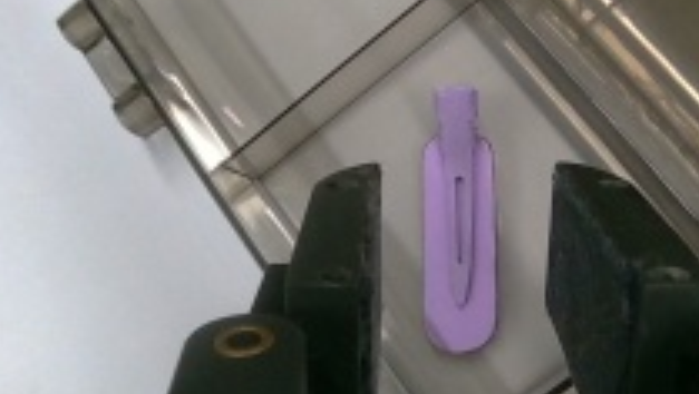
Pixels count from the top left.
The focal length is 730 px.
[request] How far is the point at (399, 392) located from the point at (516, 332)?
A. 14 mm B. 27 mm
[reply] B
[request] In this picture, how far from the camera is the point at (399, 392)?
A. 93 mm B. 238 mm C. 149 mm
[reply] C
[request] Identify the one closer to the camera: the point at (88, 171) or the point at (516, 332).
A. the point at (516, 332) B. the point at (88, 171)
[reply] A
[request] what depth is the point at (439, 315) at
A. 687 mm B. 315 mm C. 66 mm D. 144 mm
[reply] D
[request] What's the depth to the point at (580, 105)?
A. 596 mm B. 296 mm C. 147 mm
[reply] C
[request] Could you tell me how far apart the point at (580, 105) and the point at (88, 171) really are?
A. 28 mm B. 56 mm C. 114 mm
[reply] C
